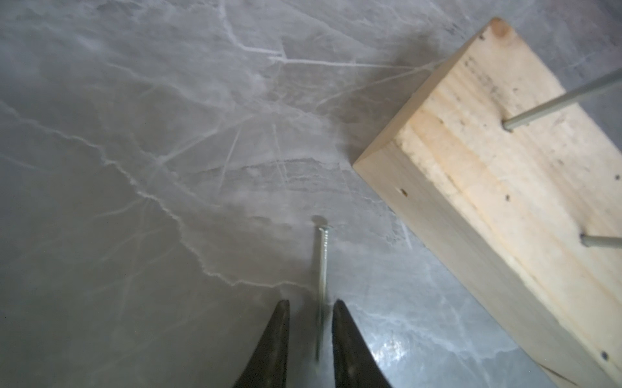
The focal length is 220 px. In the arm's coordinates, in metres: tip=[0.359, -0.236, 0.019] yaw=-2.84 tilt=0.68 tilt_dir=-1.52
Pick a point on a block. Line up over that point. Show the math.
Block: pixel (505, 187)
Spot straight below the gripper: (307, 309)
Error right in the picture: about 0.070 m
Error up in the picture: about 0.049 m
Picture right, in the arm's axes = (cos(yaw), sin(yaw)) = (cos(-2.84), sin(-2.84)) = (-0.955, -0.297)
Picture up, in the arm's axes = (-sin(yaw), cos(yaw)) = (0.297, -0.955)
Move = error right * picture right + error up * picture up = 0.070 * (-0.955, -0.297) + 0.049 * (0.297, -0.955) = (-0.052, -0.068) m
New position = tip + move = (0.359, -0.236) + (-0.052, -0.068) = (0.307, -0.304) m
Distance to move = sqrt((-0.052)^2 + (-0.068)^2) = 0.086 m
Lined up already (within 0.02 m)? 0.086 >= 0.02, so no
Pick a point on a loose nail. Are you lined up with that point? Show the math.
Loose nail: pixel (322, 265)
Spot straight below the gripper: (307, 309)
Error right in the picture: about 0.007 m
Error up in the picture: about 0.019 m
Picture right, in the arm's axes = (cos(yaw), sin(yaw)) = (cos(-2.84), sin(-2.84)) = (-0.955, -0.297)
Picture up, in the arm's axes = (-sin(yaw), cos(yaw)) = (0.297, -0.955)
Move = error right * picture right + error up * picture up = 0.007 * (-0.955, -0.297) + 0.019 * (0.297, -0.955) = (-0.001, -0.020) m
New position = tip + move = (0.359, -0.236) + (-0.001, -0.020) = (0.358, -0.256) m
Distance to move = sqrt((-0.001)^2 + (-0.020)^2) = 0.02002 m
Lined up (within 0.02 m)? 0.02002 >= 0.02, so no
